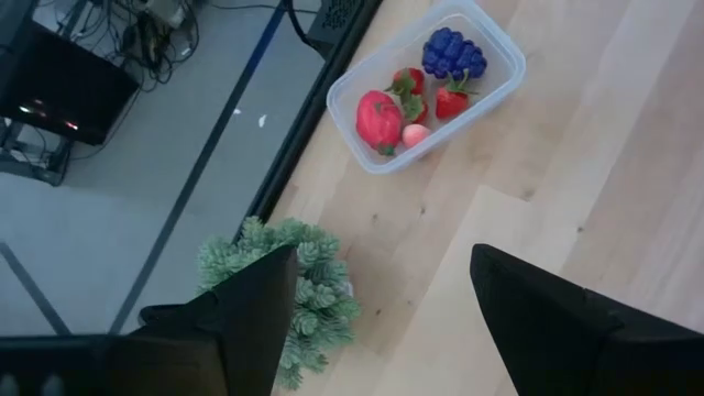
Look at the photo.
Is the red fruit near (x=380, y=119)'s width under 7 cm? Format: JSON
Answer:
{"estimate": true}
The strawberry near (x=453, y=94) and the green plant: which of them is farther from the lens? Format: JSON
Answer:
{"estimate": "strawberry"}
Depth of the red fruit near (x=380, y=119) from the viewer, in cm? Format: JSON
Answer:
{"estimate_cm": 35.2}
